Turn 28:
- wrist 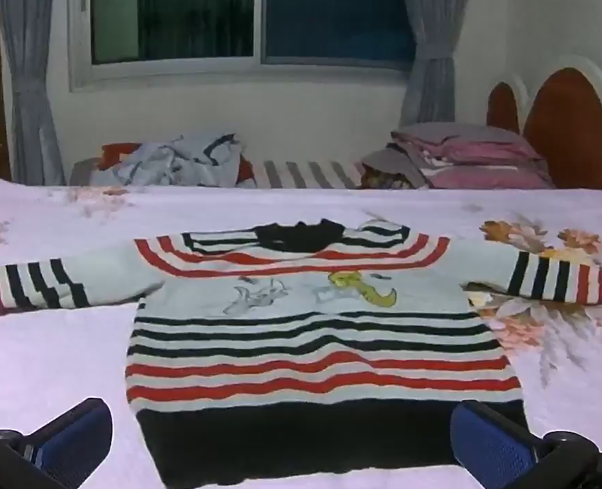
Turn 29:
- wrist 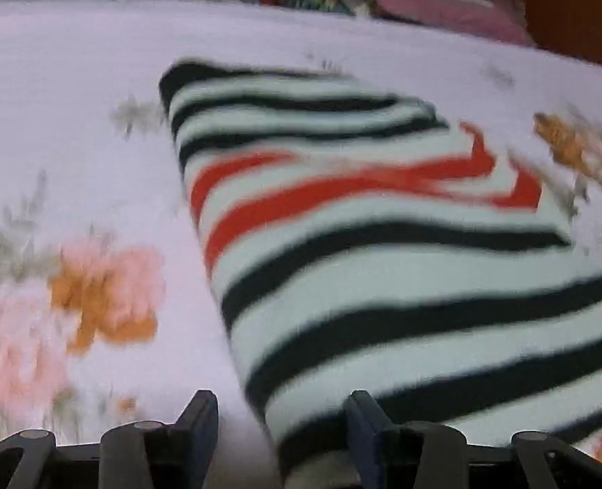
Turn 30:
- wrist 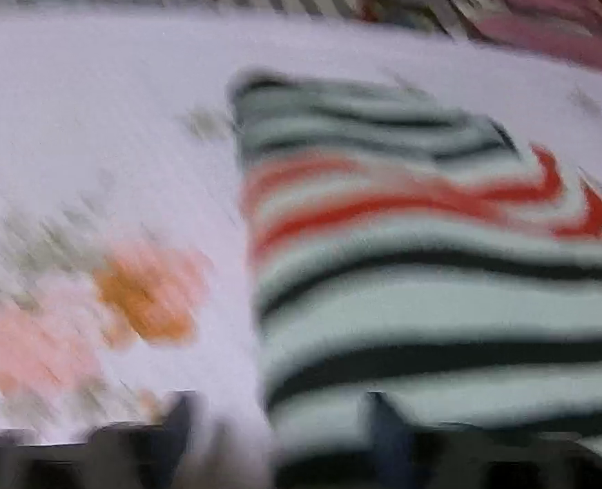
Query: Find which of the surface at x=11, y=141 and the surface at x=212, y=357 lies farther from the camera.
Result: the surface at x=11, y=141
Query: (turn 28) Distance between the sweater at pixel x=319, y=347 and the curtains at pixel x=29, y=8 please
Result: about 2.15 m
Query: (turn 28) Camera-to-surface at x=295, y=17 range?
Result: about 2.30 m
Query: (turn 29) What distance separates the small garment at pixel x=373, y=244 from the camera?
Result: about 0.22 m
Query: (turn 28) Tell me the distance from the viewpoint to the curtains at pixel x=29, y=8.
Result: about 1.90 m
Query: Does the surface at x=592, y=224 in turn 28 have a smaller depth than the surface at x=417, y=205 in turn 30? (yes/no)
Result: no
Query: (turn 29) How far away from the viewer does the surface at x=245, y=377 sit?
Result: about 0.20 m
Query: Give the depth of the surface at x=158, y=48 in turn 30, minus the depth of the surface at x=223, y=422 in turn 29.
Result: 0.23 m
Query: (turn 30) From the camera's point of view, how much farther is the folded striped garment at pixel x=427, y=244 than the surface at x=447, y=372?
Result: about 0.04 m
